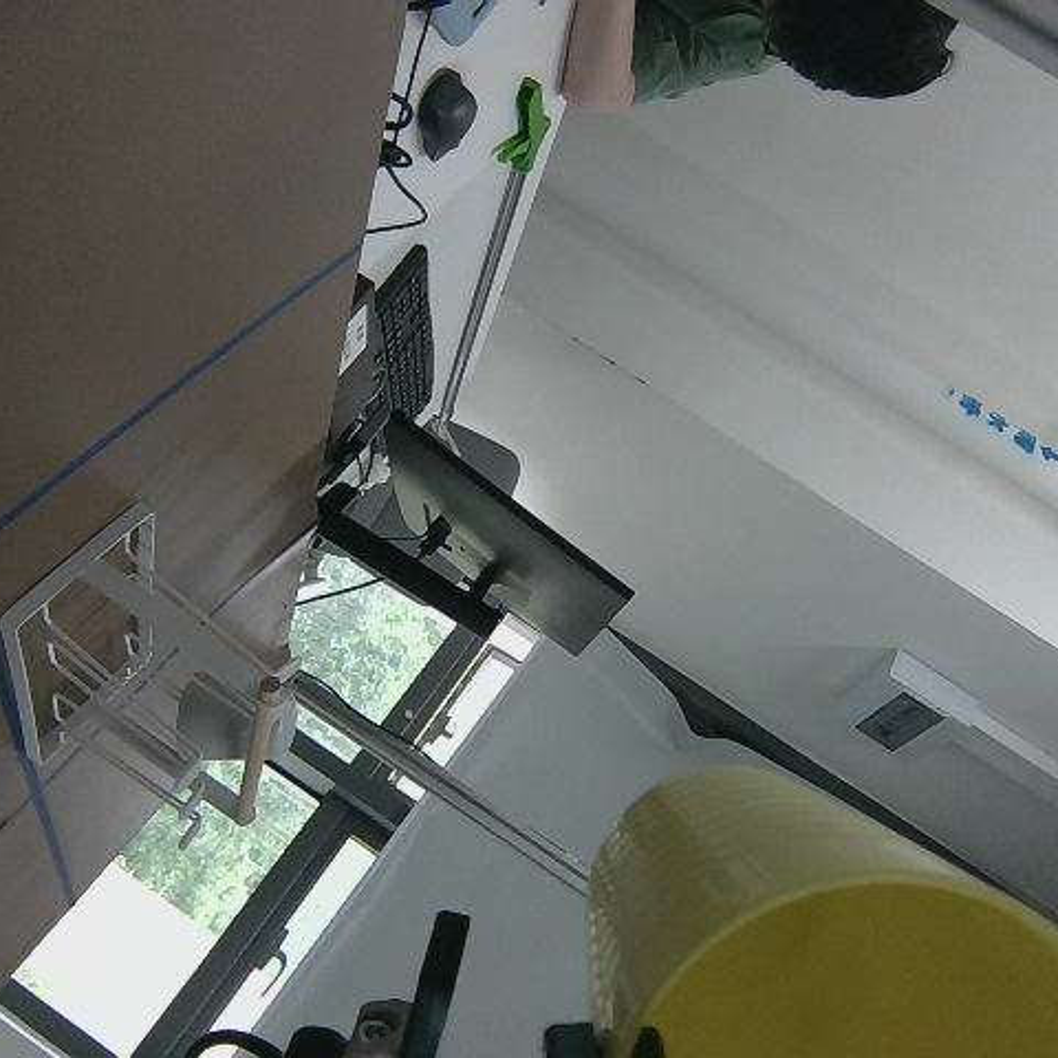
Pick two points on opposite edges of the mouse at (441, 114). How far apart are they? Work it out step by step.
Real size ≈ 6.6 cm
Edge pixels: (421, 135), (467, 88)
Size in pixels = √((467 - 421)² + (135 - 88)²) = 66 px
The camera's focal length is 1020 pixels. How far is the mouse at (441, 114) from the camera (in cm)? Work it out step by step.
Depth = focal length × real size / size in pixels = 1020 × 6.6 / 66 = 102.0 cm
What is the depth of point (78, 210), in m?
0.504
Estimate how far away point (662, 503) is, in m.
2.682
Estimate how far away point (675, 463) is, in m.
2.560
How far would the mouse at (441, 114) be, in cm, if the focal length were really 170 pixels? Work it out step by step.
Depth = focal length × real size / size in pixels = 170 × 6.6 / 66 = 17.0 cm
